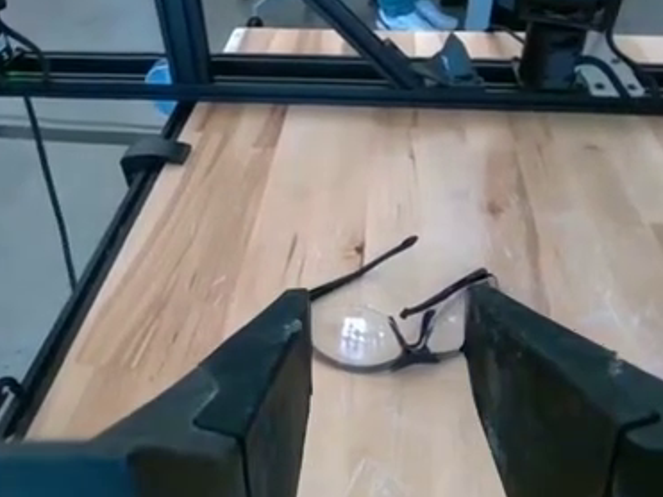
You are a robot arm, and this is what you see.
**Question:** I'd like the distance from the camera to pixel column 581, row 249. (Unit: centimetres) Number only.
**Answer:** 42.9

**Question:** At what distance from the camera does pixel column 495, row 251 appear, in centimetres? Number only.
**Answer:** 43.2

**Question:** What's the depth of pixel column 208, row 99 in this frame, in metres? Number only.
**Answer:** 0.591

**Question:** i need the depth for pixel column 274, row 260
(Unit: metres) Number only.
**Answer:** 0.430

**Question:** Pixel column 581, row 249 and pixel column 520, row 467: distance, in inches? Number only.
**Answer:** 15.0

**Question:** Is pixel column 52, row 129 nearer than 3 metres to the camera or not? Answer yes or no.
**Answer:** yes

